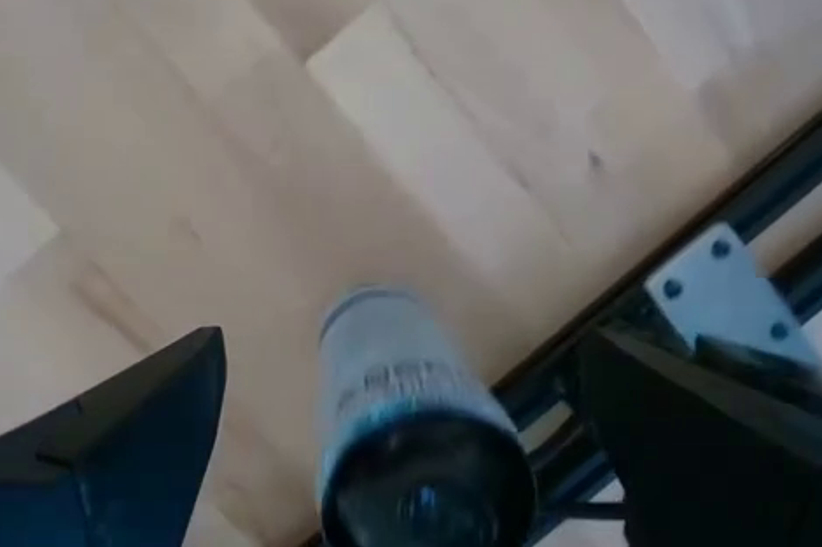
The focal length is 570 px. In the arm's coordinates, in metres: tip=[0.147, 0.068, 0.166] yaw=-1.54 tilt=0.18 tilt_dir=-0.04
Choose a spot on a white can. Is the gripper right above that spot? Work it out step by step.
White can: pixel (404, 427)
Going straight down, the gripper lands at: (383, 232)
Error right in the image ≈ -0.001 m
Error up in the image ≈ -0.028 m
Image right, in the arm's axes = (cos(yaw), sin(yaw)) = (cos(-1.54), sin(-1.54)) = (0.031, -1.000)
Image up, in the arm's axes = (-sin(yaw), cos(yaw)) = (1.000, 0.031)
Move = error right · image right + error up · image up = -0.001 · (0.031, -1.000) + (-0.028) · (1.000, 0.031) = (-0.028, 0.000) m
Goal = tip + move = (0.147, 0.068) + (-0.028, 0.000) = (0.119, 0.068) m
Distance to move = √((-0.028)² + 0.000²) = 0.028 m
Lined up (within 0.02 m)? 0.028 ≥ 0.02, so no
